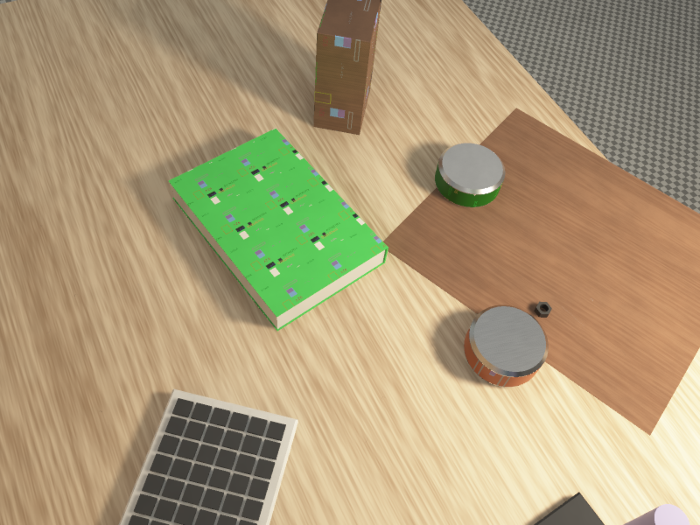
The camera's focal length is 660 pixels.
Tell me which of the nut near x=544, y=306 and the spot at pixel x=311, y=80 is more distant from the lens.
The spot at pixel x=311, y=80.
In terms of distance from the camera, does the can near x=469, y=175 exceed the spot at pixel x=513, y=369?
Yep.
Checking: how far is the can near x=469, y=175 from the nut near x=544, y=306?
186 mm.
The spot at pixel x=269, y=94 vs the box near x=345, y=63: is the first one nearer the camera?
Nope.
Report the depth value at the spot at pixel x=471, y=360.
701 mm.
Checking: how far is the spot at pixel x=186, y=505 from my camera right now?
602 mm.
please estimate depth for the spot at pixel x=304, y=365
700 mm.
Between the box near x=345, y=63 and the spot at pixel x=291, y=265, how far is it?
258 mm.
